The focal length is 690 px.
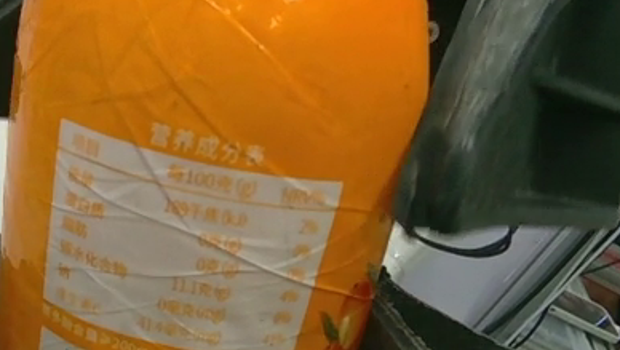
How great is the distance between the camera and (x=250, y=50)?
0.258ft

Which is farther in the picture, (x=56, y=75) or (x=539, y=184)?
(x=539, y=184)

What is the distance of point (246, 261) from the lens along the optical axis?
0.086 meters

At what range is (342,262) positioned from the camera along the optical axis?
94 mm

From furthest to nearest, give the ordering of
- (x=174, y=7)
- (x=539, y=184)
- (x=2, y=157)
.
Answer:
(x=2, y=157), (x=539, y=184), (x=174, y=7)

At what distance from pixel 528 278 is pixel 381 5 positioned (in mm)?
688

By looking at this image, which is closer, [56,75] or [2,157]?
[56,75]

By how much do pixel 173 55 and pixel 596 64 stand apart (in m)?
0.095

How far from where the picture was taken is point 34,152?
3.43 inches

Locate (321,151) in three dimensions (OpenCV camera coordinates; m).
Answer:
(0.001, -0.003, 0.084)

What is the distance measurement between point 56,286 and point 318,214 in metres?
0.036

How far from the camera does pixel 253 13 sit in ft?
0.257

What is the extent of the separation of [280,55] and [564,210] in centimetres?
7.5

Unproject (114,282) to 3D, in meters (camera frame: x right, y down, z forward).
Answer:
(-0.025, 0.014, 0.086)

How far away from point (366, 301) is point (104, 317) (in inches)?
1.52

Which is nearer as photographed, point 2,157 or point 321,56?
point 321,56

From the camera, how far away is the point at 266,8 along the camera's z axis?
7.9 cm

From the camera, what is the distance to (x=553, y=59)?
0.136 m

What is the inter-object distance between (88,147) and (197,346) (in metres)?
0.029

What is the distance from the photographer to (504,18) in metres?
0.102

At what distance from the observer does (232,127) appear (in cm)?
8.0

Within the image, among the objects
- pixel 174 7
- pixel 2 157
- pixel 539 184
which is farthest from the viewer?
pixel 2 157

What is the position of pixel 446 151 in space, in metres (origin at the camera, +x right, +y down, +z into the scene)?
(0.016, -0.003, 0.087)
